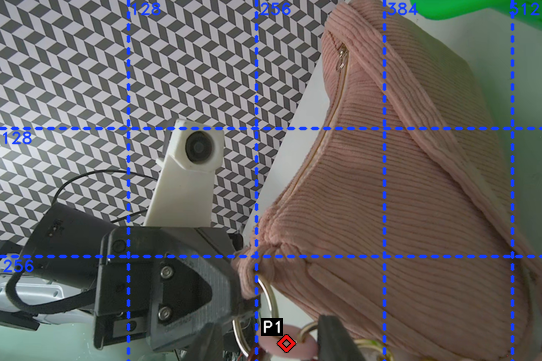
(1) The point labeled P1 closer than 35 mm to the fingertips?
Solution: Yes.
